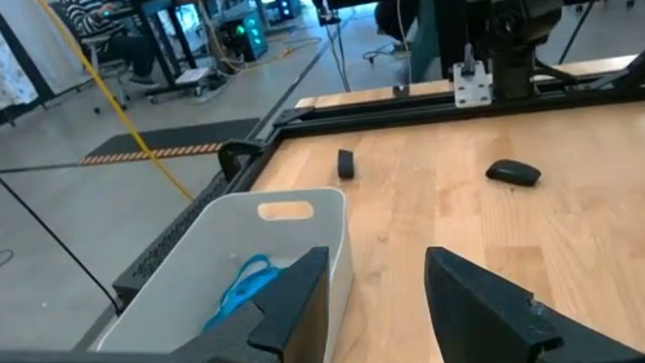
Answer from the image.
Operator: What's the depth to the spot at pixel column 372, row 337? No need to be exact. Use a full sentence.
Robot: In this image, the depth of the spot at pixel column 372, row 337 is roughly 13 inches.
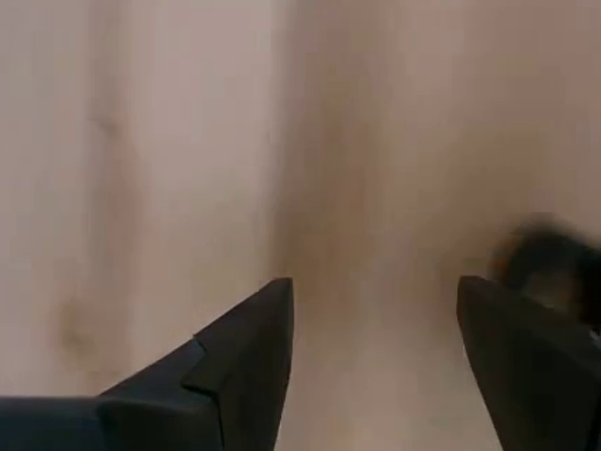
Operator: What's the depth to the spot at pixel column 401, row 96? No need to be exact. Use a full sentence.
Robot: In this image, the depth of the spot at pixel column 401, row 96 is roughly 5 inches.
